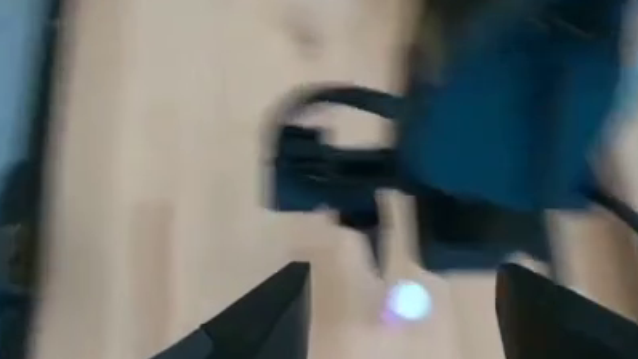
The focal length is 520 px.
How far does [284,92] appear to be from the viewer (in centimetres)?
50.6

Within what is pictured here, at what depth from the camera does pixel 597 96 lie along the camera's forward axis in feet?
0.477

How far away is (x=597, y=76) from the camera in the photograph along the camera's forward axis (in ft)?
0.467

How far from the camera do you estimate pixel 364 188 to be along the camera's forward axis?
0.875 feet

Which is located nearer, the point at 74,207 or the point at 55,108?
the point at 74,207

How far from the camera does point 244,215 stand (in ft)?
1.493

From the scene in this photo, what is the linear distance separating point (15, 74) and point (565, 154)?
0.475 m

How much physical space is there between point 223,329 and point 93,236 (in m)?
0.396

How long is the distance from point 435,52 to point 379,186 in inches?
4.88

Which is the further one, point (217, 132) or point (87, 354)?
point (217, 132)

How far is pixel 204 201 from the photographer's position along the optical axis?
45.5cm

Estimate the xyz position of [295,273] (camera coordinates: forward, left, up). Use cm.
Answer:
(9.8, 0.4, -1.8)

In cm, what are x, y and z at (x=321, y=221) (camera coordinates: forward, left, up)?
(46.2, -0.3, -3.8)

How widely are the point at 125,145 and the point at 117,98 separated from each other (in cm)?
4.7

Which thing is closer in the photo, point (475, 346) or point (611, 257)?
point (475, 346)

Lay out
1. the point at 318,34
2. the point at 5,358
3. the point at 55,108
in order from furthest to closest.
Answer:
the point at 318,34, the point at 55,108, the point at 5,358

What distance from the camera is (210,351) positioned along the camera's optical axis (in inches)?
2.66

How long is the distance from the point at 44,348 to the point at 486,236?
347 mm

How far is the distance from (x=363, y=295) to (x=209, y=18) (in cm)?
30.9

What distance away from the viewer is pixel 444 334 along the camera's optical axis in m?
0.438

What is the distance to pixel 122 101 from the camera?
47.9 cm

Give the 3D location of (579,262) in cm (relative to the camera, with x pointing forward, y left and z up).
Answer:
(48.1, -25.1, -7.9)

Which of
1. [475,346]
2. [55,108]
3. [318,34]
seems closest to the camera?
[475,346]
